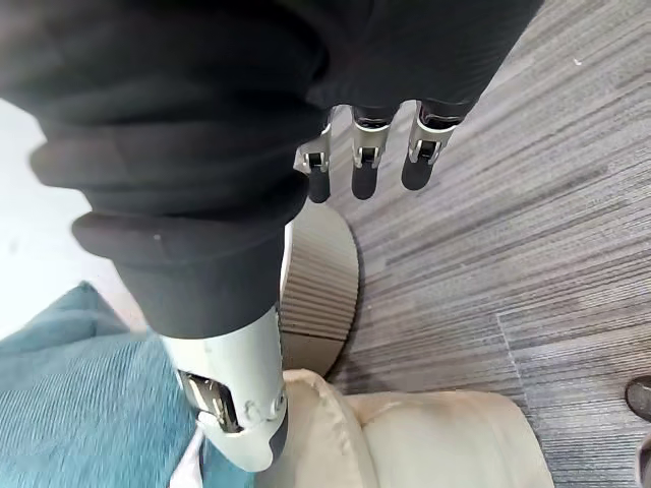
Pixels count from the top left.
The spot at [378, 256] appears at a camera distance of 758 millimeters.
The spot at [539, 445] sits 481 millimeters from the camera.
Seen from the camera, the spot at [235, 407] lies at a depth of 82 millimeters.
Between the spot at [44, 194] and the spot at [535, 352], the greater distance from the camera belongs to the spot at [44, 194].
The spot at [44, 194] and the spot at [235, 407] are 1311 millimeters apart.
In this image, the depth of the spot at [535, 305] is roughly 522 millimeters.
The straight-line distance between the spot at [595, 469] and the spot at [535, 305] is 245 millimeters.
